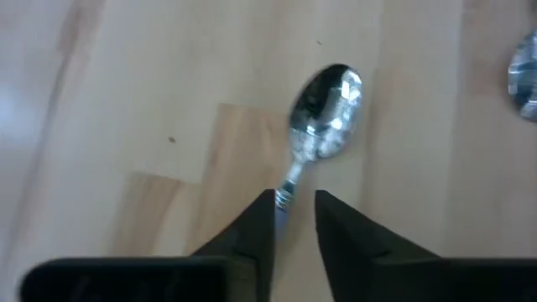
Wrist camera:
Report the depth value at the spoon located at (323,118). Tell me briefly. -> About 133 mm from the camera.
Does the spoon located at (323,118) appear on the left or right relative to the tool tip? Tell me briefly. -> Looks like right.
Vertically, in the gripper's view, how far is the spoon located at (323,118) from the jaws' center line? Answer in a sentence. -> Go 26 mm up.
